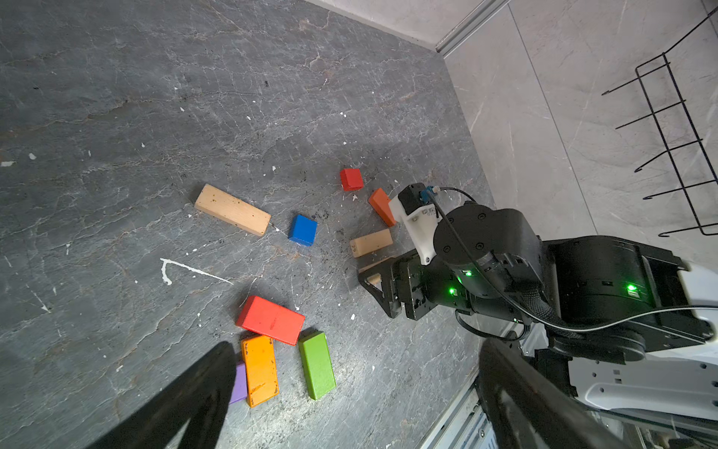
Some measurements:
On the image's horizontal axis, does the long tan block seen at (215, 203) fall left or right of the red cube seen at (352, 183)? left
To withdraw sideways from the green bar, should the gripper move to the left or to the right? right
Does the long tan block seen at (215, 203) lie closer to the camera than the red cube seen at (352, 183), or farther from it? closer
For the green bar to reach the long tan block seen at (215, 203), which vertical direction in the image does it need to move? up
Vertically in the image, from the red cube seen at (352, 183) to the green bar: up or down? down
